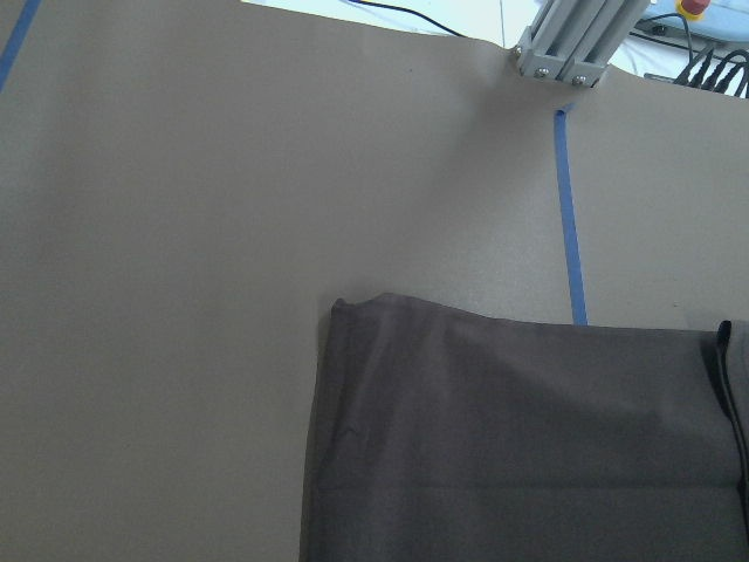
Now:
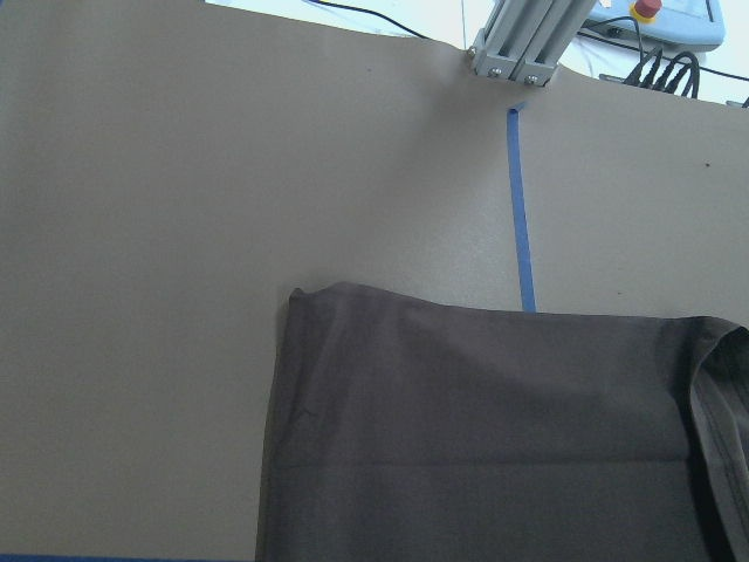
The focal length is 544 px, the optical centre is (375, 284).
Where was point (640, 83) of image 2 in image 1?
[689, 83]
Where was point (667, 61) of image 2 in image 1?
[718, 60]
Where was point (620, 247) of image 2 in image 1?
[675, 257]
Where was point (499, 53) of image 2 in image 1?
[547, 52]
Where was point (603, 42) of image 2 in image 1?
[647, 40]
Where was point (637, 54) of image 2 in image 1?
[685, 52]
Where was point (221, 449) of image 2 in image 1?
[263, 468]
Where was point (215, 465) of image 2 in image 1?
[257, 485]
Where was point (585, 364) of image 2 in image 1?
[640, 382]
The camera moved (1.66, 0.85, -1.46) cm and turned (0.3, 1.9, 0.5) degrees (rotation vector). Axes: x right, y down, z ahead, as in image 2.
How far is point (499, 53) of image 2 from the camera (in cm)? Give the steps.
Match in image 1: (547, 52)
Lens distortion: small
Corrected for the turn = (547, 52) rotated by (-0.3, -1.9, -0.5) degrees = (525, 56)
Parallax in x = 525 - 499 = 26 px
Pixels from centre = 525 - 375 = 150 px
Depth = (focal length * move right - pixels from centre * move ahead) / parallax = (544 * 1.66 - 150 * (-1.46)) / 26 = (903.04 - (-219)) / 26 = 1122.04 / 26 = 43.2 cm
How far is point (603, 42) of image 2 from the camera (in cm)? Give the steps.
Match in image 1: (647, 40)
Lens distortion: small
Corrected for the turn = (647, 40) rotated by (-0.3, -1.9, -0.5) degrees = (622, 45)
Parallax in x = 622 - 603 = 19 px
Pixels from centre = 622 - 375 = 247 px
Depth = (focal length * move right - pixels from centre * move ahead) / parallax = (544 * 1.66 - 247 * (-1.46)) / 19 = (903.04 - (-360.62)) / 19 = 1263.66 / 19 = 66.5 cm
